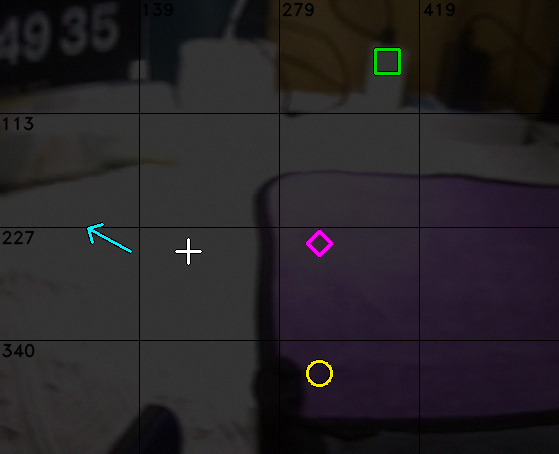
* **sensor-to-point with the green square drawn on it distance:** 40.6cm
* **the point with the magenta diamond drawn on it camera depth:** 27.4cm
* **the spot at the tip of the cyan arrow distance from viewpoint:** 28.1cm
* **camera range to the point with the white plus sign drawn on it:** 26.5cm
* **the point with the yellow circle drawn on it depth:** 19.1cm
